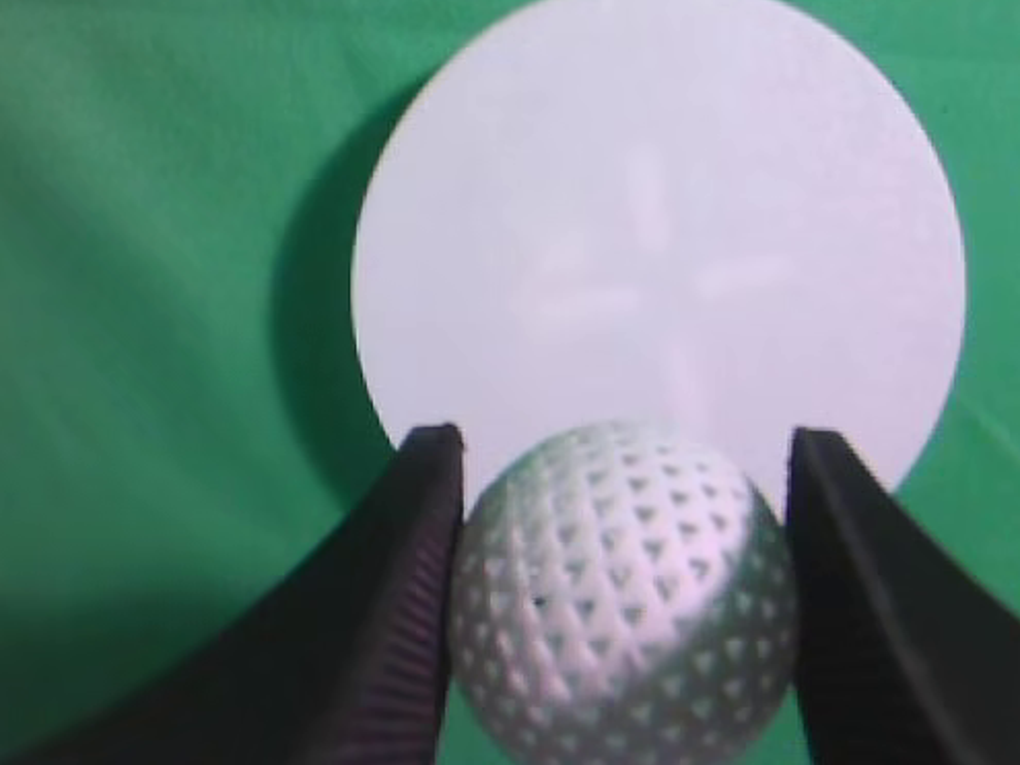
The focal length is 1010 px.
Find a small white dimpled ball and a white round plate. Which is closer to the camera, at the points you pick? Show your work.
Small white dimpled ball: at (625, 592), depth ≈ 9.4 cm
White round plate: at (658, 205), depth ≈ 20.1 cm
Comparison: 9.4 < 20.1
Closer: small white dimpled ball
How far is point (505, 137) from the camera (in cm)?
19.8
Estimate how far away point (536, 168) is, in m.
0.199
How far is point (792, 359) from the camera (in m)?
0.200
